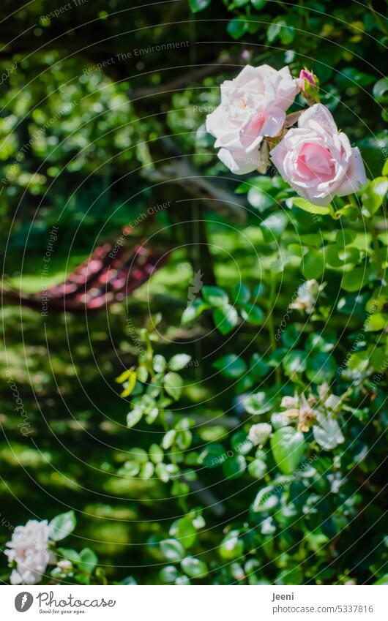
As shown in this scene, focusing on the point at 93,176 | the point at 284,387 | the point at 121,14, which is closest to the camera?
the point at 284,387

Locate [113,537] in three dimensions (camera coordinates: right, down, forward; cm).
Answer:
(-20, 58, 168)

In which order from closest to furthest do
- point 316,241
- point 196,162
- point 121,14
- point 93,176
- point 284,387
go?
point 316,241 → point 284,387 → point 121,14 → point 196,162 → point 93,176

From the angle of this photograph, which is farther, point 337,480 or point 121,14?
point 121,14

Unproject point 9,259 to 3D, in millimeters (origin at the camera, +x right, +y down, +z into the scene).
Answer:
(-1366, -379, 4914)

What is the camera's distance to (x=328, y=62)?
1014mm

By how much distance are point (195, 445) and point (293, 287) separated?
2.19m

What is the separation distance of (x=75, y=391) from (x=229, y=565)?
5.48 ft

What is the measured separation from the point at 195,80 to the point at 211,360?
1064 mm

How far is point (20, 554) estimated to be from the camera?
0.85 m

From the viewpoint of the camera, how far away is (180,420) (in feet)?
3.19

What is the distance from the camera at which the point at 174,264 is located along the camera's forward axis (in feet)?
15.1

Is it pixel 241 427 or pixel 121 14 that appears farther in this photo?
pixel 121 14

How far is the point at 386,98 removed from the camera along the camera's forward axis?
35.8 inches

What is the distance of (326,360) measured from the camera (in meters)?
0.88

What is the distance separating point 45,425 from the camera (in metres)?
2.34

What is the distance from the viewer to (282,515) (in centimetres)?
92

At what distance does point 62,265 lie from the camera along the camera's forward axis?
189 inches

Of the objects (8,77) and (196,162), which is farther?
(196,162)

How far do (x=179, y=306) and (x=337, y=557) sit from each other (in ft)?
8.30

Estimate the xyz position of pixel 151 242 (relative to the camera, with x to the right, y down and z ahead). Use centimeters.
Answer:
(-25, -40, 394)

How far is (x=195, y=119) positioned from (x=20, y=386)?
220 centimetres

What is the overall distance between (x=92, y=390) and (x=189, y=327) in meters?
0.54
